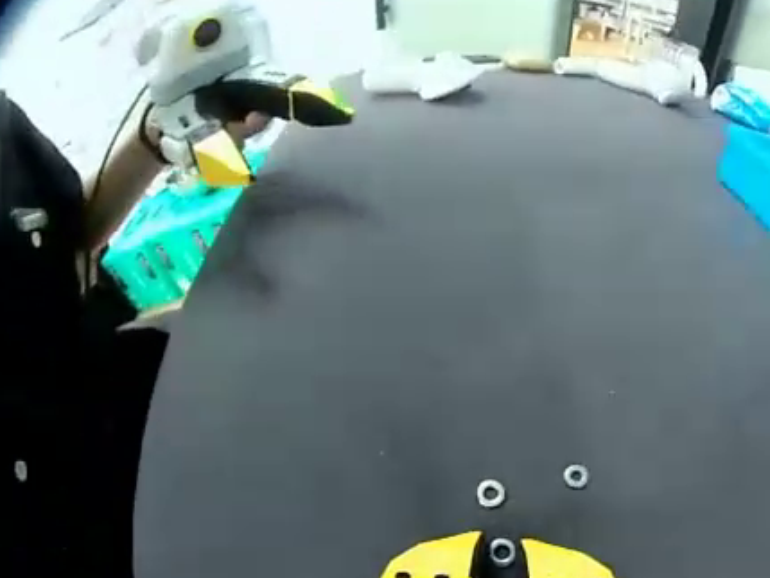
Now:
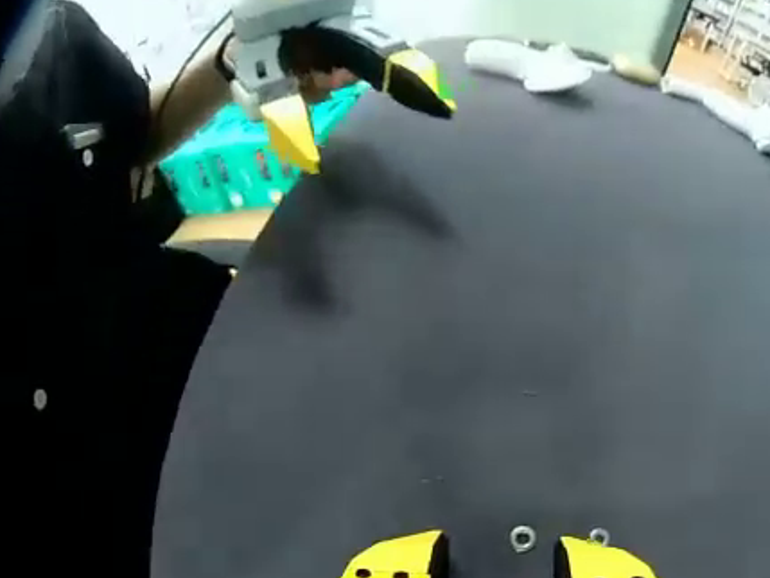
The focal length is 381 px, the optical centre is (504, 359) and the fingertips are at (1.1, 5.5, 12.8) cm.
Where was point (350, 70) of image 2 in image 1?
[260, 112]
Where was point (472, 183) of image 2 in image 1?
[388, 181]
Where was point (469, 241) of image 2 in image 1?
[394, 229]
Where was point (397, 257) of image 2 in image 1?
[329, 253]
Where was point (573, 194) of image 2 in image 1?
[483, 172]
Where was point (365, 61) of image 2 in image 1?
[270, 99]
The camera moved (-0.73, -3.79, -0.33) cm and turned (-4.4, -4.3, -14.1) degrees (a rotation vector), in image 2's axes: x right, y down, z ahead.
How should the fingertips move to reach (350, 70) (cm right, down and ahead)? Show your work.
In image 1: (260, 112)
Lens distortion: too large to triangulate
Estimated depth ≈ 17.1 cm
Right of the camera ≈ -9.5 cm
Down from the camera ≈ -17.9 cm
From the fingertips = (right, down, depth) - fingertips = (-9.5, -17.9, 17.1) - (1.1, 5.5, 12.8) = (-10.6, -23.4, 4.3) cm
Between the fingers? no
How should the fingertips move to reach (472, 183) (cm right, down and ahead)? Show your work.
In image 1: (388, 181)
Lens distortion: too large to triangulate
Estimated depth ≈ 22.7 cm
Right of the camera ≈ -2.0 cm
Down from the camera ≈ -11.3 cm
From the fingertips = (right, down, depth) - fingertips = (-2.0, -11.3, 22.7) - (1.1, 5.5, 12.8) = (-3.1, -16.8, 9.9) cm
Between the fingers? no
